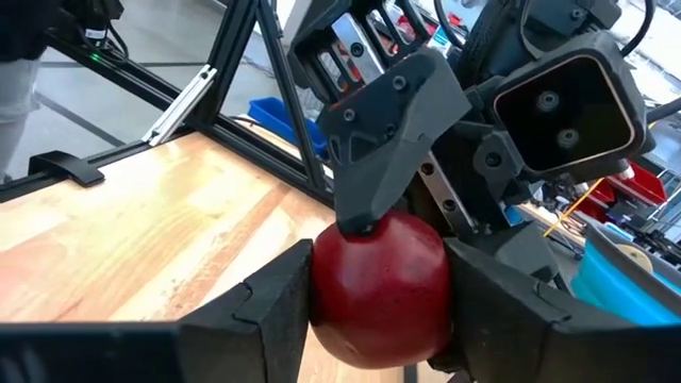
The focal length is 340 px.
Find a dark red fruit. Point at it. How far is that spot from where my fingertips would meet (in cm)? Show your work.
Where the fingertips would meet: pixel (375, 252), depth: about 10.9 cm
Dark red fruit: pixel (381, 287), depth: about 8.6 cm
Forward = object depth - fingertip depth = 8.6 - 10.9 = -2.3 cm
Right of the fingertips: about -0.1 cm
Down from the fingertips: about 0.5 cm
Total distance = sqrt(forward^2 + right^2 + down^2) = sqrt((-2.3)^2 + (-0.1)^2 + 0.5^2) = 2.4 cm
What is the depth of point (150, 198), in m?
0.39
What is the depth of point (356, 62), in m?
0.15
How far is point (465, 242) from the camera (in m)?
0.16
